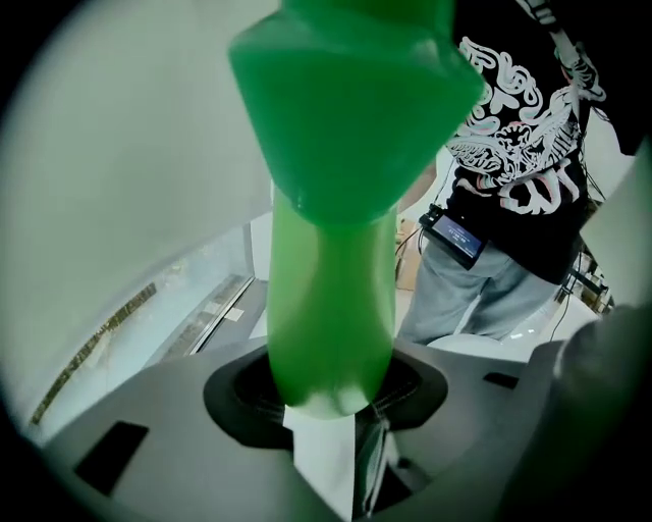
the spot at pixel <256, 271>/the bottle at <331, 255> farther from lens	spot at pixel <256, 271>
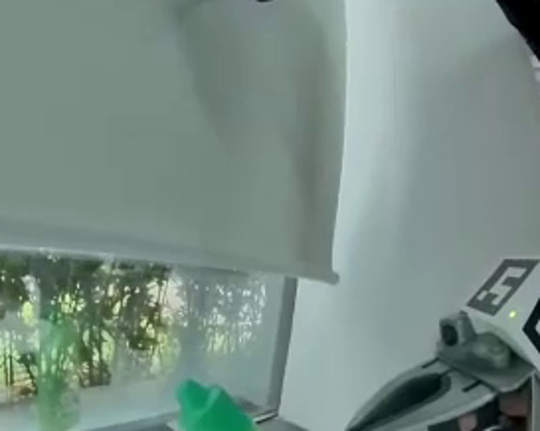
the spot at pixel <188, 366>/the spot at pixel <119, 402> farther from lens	spot at pixel <188, 366>
